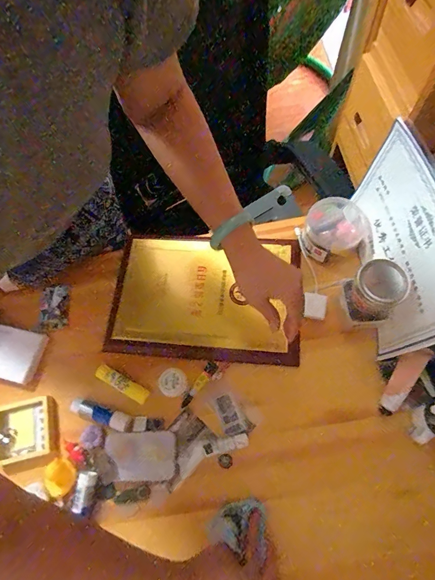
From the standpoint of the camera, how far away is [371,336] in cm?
54.2

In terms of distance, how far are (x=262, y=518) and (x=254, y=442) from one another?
0.098 metres

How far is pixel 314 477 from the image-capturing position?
0.496m

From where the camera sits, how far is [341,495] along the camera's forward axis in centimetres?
48.5

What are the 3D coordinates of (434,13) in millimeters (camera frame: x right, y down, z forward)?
(271, -345, 430)

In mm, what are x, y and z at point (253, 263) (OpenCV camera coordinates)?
(47, -33, 437)

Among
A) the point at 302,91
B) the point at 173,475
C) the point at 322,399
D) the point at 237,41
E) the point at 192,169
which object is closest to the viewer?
the point at 192,169

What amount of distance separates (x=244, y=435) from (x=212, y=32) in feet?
3.036

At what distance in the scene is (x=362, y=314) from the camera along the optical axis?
505 millimetres

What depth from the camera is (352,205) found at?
1.909 feet

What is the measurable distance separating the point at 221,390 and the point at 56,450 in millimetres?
270

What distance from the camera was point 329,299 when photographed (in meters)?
0.579

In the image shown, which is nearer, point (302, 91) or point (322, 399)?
point (322, 399)

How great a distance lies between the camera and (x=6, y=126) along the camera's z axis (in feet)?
1.324

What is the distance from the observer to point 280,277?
0.431 meters

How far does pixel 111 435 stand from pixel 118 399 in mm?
54

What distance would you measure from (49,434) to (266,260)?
43.1 centimetres

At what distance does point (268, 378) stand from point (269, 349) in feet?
0.164

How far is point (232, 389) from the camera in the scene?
53.7cm

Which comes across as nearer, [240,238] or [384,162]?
[240,238]

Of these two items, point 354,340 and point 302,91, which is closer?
point 354,340

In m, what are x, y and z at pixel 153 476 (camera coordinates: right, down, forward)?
(-0.094, 0.275, 0.485)

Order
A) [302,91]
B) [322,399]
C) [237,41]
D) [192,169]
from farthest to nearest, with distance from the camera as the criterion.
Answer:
1. [302,91]
2. [237,41]
3. [322,399]
4. [192,169]
